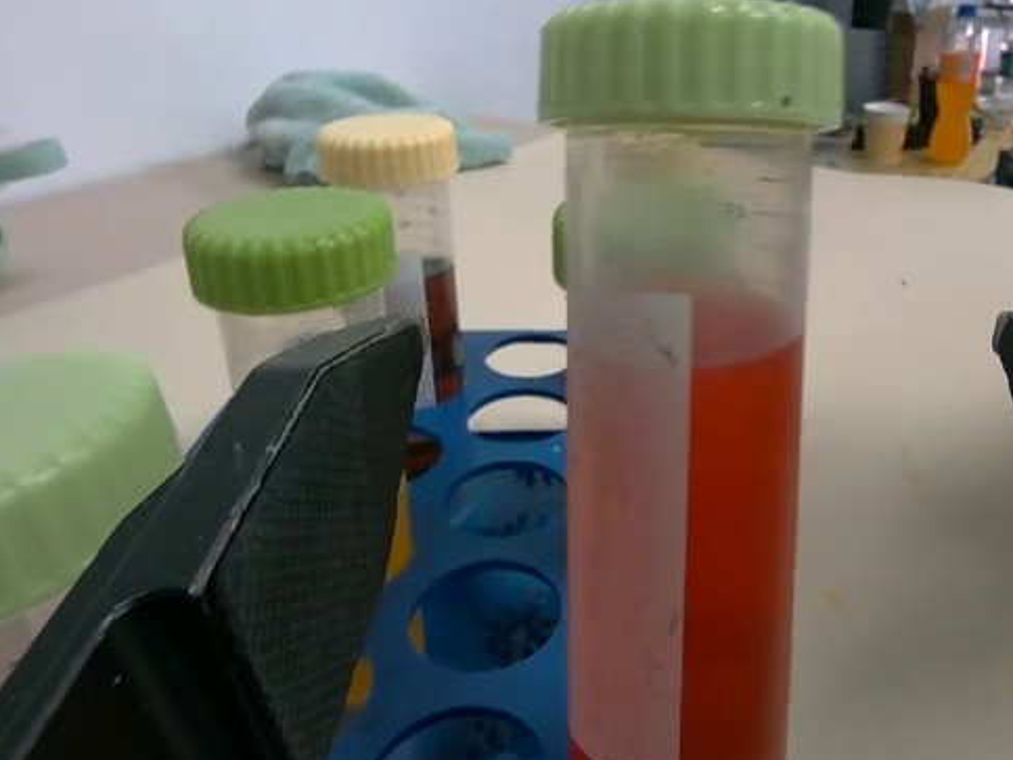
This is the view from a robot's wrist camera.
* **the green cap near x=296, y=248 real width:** 3.3 cm.
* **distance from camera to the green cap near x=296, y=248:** 13.0 cm.
